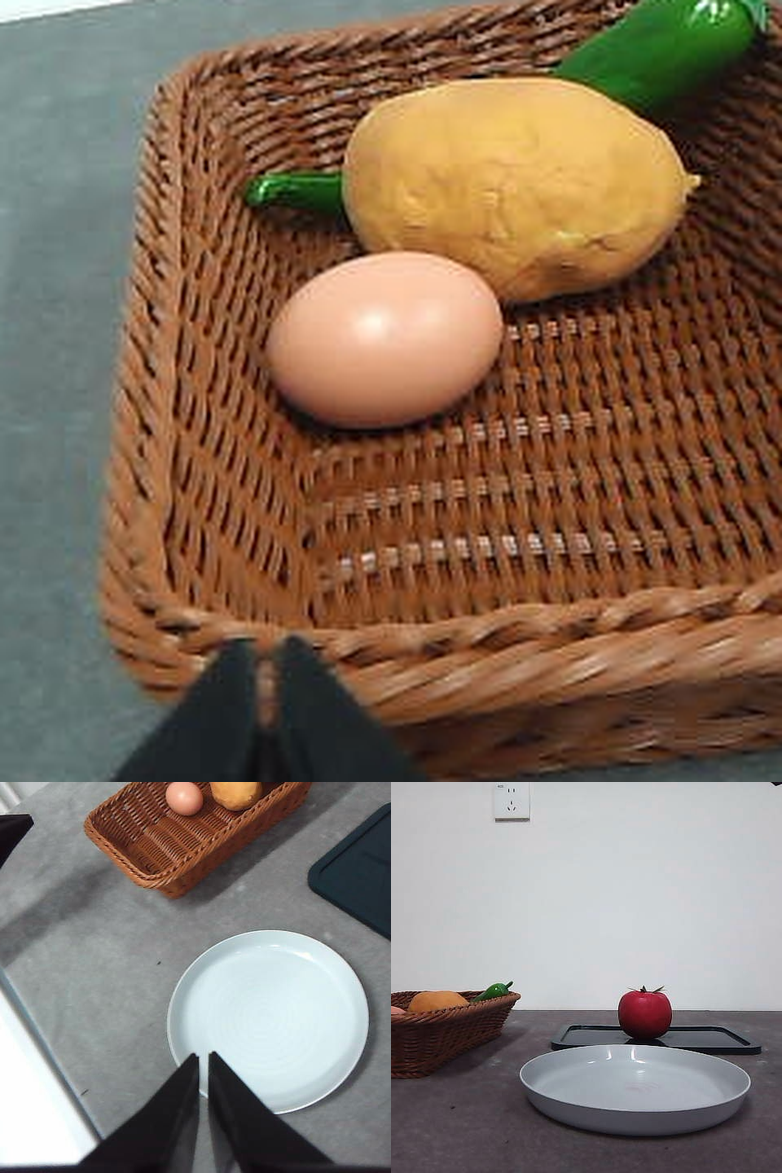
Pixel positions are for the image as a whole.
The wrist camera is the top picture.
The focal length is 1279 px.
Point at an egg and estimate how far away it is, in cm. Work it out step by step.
Position in the image: (384, 339)
Endpoints: (268, 364), (501, 317)
Apparent size = √((501 − 268)² + (364 − 317)²) = 238 px
True size ≈ 5.9 cm
Depth = focal length × true size / apparent size = 1279 × 5.9 / 238 = 31.7 cm
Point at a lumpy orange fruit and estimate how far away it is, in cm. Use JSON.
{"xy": [518, 184], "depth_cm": 33.4}
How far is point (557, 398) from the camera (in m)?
0.33
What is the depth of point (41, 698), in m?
0.28
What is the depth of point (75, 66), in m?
0.63
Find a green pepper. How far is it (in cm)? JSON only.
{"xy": [673, 34], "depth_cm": 38.0}
